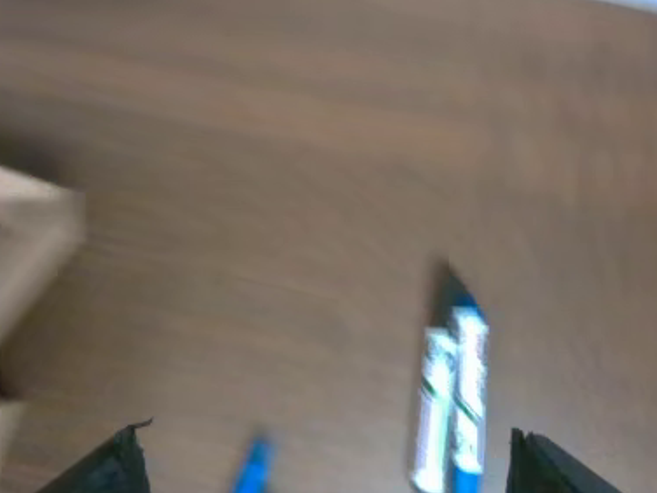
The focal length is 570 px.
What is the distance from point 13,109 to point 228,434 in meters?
0.254

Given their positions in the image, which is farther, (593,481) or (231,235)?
(231,235)

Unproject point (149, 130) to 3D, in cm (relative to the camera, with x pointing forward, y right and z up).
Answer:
(37.5, -11.8, 7.7)

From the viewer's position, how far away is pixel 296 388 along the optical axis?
36.1 cm

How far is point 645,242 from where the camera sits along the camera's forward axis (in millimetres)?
380

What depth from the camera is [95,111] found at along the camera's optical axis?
0.375m

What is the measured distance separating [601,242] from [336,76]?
0.211m

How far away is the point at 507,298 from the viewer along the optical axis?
14.65 inches

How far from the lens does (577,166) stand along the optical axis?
1.259 ft

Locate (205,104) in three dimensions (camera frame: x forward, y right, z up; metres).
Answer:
(0.379, -0.082, 0.095)

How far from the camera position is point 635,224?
38.1 cm

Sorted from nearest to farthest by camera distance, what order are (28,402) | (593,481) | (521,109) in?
(593,481)
(28,402)
(521,109)

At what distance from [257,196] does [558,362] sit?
22.5 centimetres

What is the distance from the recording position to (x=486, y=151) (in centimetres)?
38.2

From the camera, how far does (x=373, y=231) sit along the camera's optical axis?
374 mm

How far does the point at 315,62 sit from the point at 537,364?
24.9 centimetres

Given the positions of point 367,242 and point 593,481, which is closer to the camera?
point 593,481

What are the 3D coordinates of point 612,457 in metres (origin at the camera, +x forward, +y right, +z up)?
(0.363, 0.185, -0.137)

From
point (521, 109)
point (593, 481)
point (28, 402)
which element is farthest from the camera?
point (521, 109)

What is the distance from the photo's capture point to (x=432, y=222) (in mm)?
376

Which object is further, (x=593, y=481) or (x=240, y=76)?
(x=240, y=76)

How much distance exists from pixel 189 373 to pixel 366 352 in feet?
0.371
